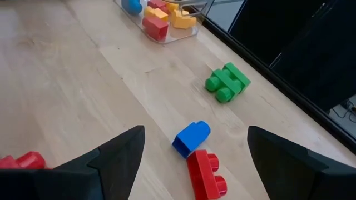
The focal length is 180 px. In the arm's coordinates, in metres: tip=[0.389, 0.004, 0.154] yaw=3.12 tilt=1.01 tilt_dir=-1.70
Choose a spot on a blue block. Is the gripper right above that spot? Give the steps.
Blue block: pixel (191, 137)
Going straight down, the gripper lands at: (166, 188)
Offset right in the image ≈ 0.031 m
Offset up in the image ≈ 0.065 m
Image right, in the arm's axes = (cos(yaw), sin(yaw)) = (cos(3.12), sin(3.12)) = (-1.000, 0.022)
Image up, in the arm's axes = (-sin(yaw), cos(yaw)) = (-0.022, -1.000)
Move = offset right × image right + offset up × image up = 0.031 × (-1.000, 0.022) + 0.065 × (-0.022, -1.000) = (-0.032, -0.064) m
Target = tip + move = (0.389, 0.004) + (-0.032, -0.064) = (0.357, -0.060) m
Length of the move = √((-0.032)² + (-0.064)²) = 0.072 m
Lined up (within 0.02 m)? 0.072 ≥ 0.02, so no
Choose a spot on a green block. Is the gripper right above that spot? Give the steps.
Green block: pixel (227, 82)
Going straight down, the gripper lands at: (166, 188)
Offset right in the image ≈ 0.109 m
Offset up in the image ≈ 0.190 m
Image right, in the arm's axes = (cos(yaw), sin(yaw)) = (cos(3.12), sin(3.12)) = (-1.000, 0.022)
Image up, in the arm's axes = (-sin(yaw), cos(yaw)) = (-0.022, -1.000)
Move = offset right × image right + offset up × image up = 0.109 × (-1.000, 0.022) + 0.190 × (-0.022, -1.000) = (-0.113, -0.188) m
Target = tip + move = (0.389, 0.004) + (-0.113, -0.188) = (0.276, -0.184) m
Length of the move = √((-0.113)² + (-0.188)²) = 0.219 m
Lined up (within 0.02 m)? 0.219 ≥ 0.02, so no
